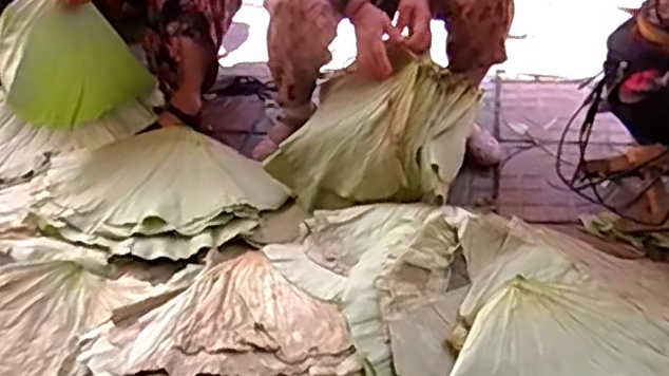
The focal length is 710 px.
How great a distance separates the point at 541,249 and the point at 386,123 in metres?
0.377

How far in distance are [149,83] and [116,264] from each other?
0.704m

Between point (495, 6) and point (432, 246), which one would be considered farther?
point (495, 6)

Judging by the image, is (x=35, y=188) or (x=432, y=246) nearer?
(x=432, y=246)

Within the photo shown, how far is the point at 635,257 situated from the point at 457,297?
16.87 inches

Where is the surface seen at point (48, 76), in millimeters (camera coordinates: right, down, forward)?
(-638, -248, 1589)

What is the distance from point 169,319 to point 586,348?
63.8cm

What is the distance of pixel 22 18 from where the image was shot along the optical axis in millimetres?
1519

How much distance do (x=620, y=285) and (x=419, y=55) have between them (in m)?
0.587

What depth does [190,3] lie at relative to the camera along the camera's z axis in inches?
63.88

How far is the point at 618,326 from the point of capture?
1.109 metres

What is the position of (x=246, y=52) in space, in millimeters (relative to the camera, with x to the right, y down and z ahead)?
(-296, -456, 2399)

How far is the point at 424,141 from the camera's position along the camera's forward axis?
135.5 centimetres

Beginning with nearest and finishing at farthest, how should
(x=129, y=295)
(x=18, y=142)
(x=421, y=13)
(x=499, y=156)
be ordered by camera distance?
(x=129, y=295) → (x=421, y=13) → (x=499, y=156) → (x=18, y=142)

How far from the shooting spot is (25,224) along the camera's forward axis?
142.9cm

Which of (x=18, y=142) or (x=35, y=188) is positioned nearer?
(x=35, y=188)

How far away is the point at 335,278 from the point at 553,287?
1.157ft

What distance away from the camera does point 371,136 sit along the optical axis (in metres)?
1.380

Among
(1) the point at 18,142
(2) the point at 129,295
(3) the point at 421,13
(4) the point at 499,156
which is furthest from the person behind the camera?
(1) the point at 18,142

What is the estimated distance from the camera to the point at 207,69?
176.9 cm

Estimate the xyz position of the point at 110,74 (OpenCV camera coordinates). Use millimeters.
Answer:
(-544, -275, 1730)

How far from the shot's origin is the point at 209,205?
1471mm

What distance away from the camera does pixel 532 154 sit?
65.49 inches
